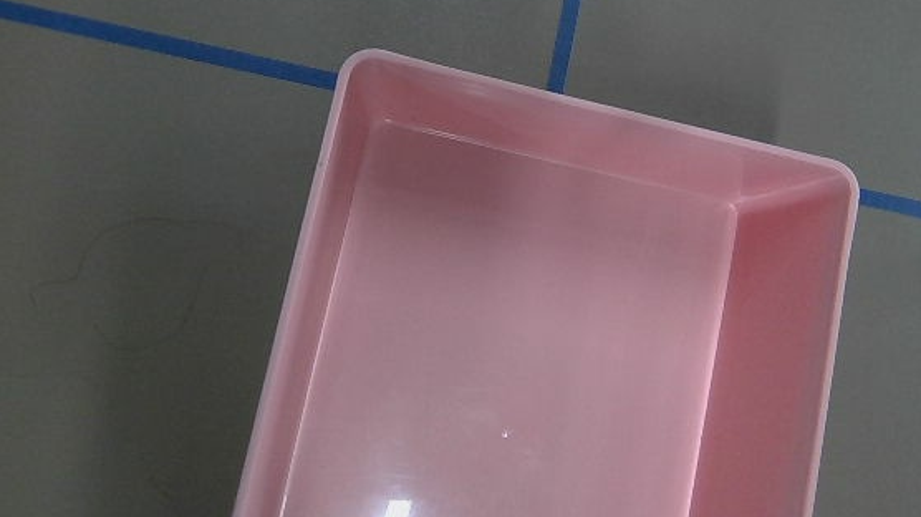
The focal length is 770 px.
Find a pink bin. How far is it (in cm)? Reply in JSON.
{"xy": [547, 378], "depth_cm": 43.0}
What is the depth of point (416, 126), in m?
0.429
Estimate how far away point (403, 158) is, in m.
0.430
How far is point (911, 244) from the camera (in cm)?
47.3
